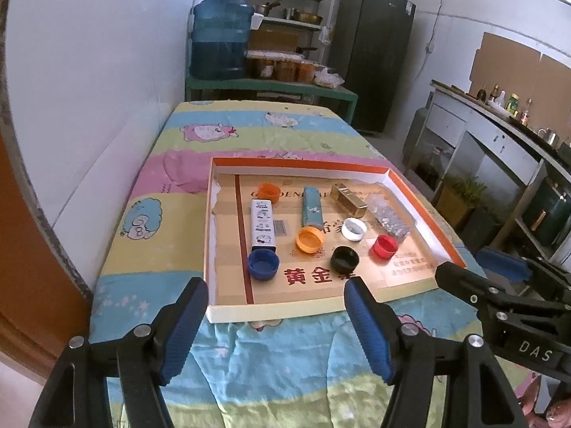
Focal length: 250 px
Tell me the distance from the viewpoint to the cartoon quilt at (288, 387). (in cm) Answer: ~15.5 centimeters
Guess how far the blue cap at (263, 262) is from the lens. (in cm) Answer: ~23.6 centimeters
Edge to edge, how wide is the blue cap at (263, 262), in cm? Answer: ~3.1 centimeters
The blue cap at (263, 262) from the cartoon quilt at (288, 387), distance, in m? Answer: ~0.120 meters
